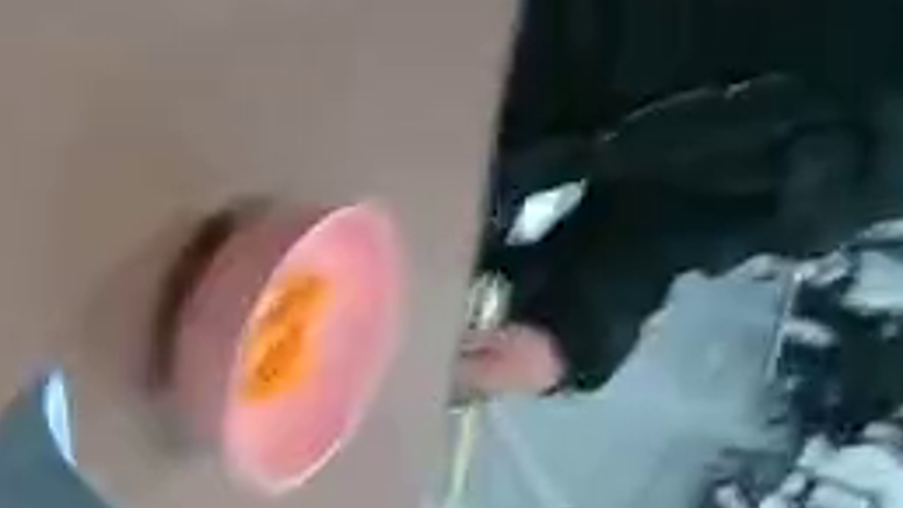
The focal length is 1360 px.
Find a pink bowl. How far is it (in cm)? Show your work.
Pixel: (295, 362)
Opposite edges: (224, 454), (348, 206)
Apparent size = √((348 - 224)² + (454 - 206)²) = 277 px
True size ≈ 12.9 cm
Depth = focal length × true size / apparent size = 1360 × 12.9 / 277 = 63.3 cm
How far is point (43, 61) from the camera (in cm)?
49.1
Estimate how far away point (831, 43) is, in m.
1.16
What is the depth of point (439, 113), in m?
0.79
